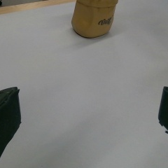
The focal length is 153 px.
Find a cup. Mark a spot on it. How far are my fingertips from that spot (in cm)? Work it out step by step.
Where the fingertips would meet: at (86, 94), depth ≈ 11.4 cm
Cup: at (93, 17), depth ≈ 27.4 cm
Ahead = object depth − fingertip depth = 27.4 − 11.4 = 16.0 cm
Right of the fingertips ≈ 2.6 cm
Down from the fingertips ≈ -12.8 cm
Total distance = √(ahead² + right² + down²) = √(16.0² + 2.6² + (-12.8)²) = 20.7 cm
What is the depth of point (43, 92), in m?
0.199
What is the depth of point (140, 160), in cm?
14.9
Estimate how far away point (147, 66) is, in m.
0.257
